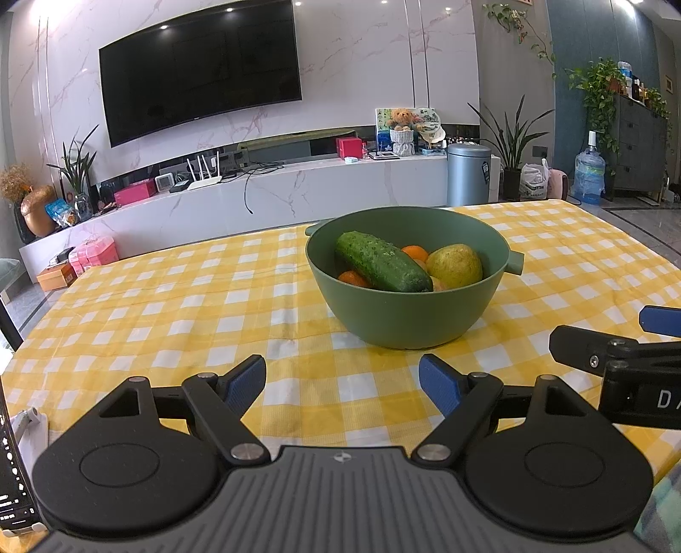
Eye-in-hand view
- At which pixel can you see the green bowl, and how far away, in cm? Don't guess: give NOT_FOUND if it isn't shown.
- [409, 315], 23.0 cm
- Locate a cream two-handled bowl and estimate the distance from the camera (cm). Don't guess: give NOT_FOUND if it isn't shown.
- NOT_FOUND
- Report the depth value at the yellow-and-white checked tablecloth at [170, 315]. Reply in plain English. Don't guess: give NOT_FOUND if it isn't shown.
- It's about 35.2 cm away.
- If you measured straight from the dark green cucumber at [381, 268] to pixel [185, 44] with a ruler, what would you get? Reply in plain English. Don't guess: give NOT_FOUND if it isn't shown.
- About 188.5 cm.
